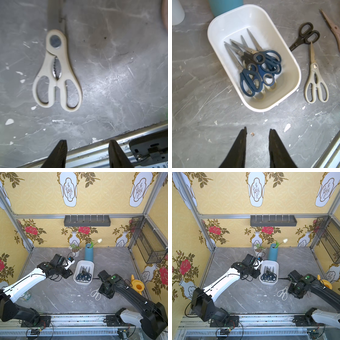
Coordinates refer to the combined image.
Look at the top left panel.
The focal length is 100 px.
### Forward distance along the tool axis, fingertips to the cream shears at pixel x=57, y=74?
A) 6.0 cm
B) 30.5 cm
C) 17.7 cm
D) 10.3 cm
D)

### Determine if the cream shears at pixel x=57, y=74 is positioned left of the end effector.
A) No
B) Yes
B)

